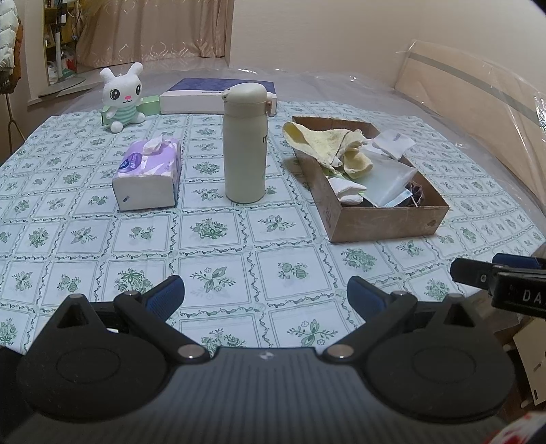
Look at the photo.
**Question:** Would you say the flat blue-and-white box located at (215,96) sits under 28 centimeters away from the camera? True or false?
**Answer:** False.

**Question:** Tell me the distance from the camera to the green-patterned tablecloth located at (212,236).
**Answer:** ~34.5 centimeters.

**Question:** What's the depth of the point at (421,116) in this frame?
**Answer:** ~106.4 centimeters.

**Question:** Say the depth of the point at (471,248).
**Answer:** ~37.6 centimeters.

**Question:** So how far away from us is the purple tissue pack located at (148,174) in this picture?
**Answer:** ~33.6 centimeters.

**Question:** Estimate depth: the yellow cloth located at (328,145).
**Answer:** ~45.0 centimeters.

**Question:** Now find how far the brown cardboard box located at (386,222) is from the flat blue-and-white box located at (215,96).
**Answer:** ~57.5 centimeters.

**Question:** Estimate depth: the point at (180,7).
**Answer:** ~146.4 centimeters.

